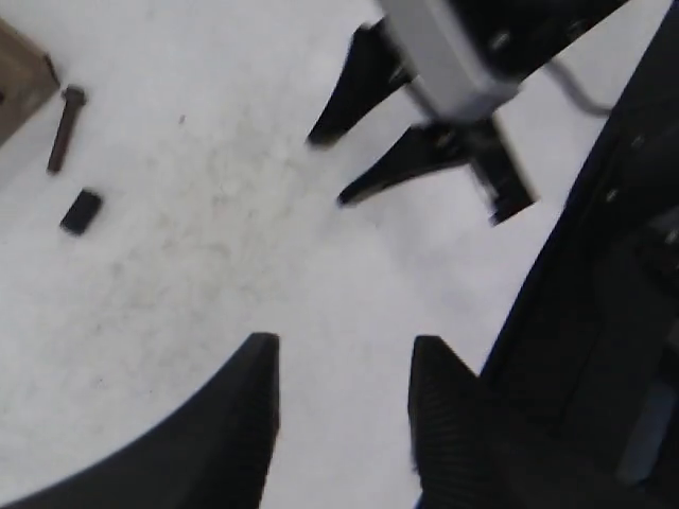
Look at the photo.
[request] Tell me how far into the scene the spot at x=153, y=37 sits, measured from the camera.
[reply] Somewhere near 461 mm.
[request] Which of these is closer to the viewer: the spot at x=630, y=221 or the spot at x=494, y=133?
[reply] Should be the spot at x=494, y=133.
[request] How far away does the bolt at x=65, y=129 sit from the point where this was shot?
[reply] Around 425 mm.
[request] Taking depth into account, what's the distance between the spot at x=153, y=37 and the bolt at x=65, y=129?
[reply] Roughly 111 mm.
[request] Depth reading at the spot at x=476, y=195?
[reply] 476 mm from the camera.
